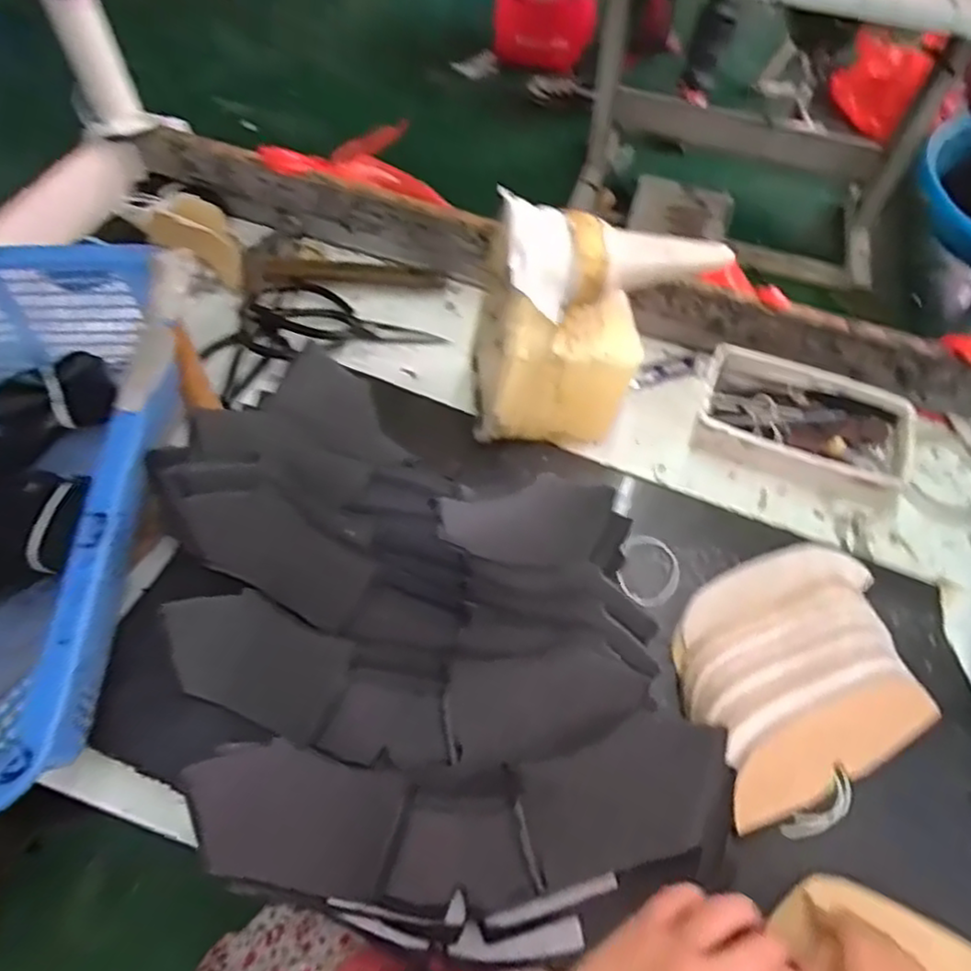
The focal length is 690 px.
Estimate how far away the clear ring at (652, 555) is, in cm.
54.8
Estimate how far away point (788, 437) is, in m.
0.619
